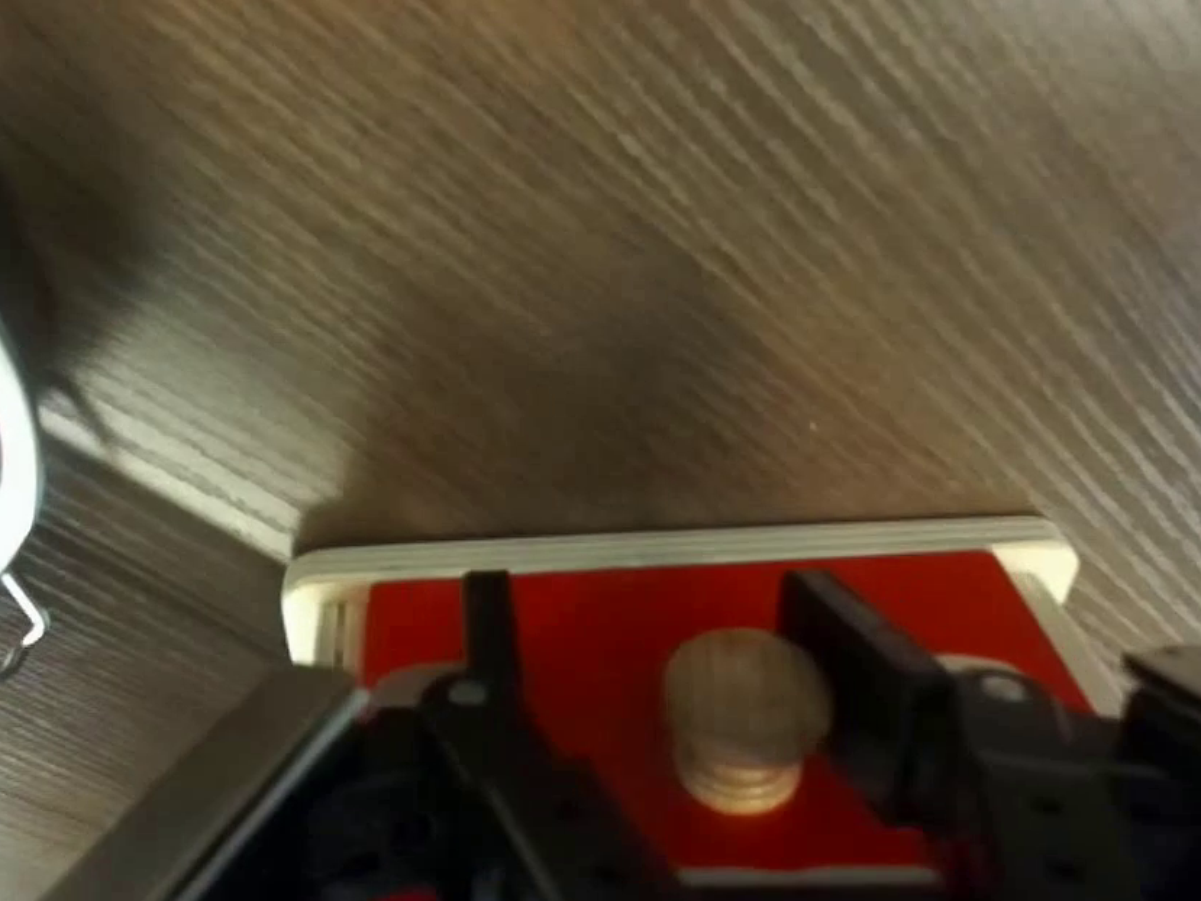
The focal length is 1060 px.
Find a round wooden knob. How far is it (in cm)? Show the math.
Pixel: (743, 682)
Edge pixels: (748, 629), (748, 813)
Apparent size = 813 - 629 = 184 px
True size ≈ 2.6 cm
Distance = focal length × true size / apparent size = 1060 × 2.6 / 184 = 15.0 cm
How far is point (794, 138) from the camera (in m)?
0.15
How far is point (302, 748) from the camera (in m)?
0.11
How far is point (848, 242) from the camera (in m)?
0.17
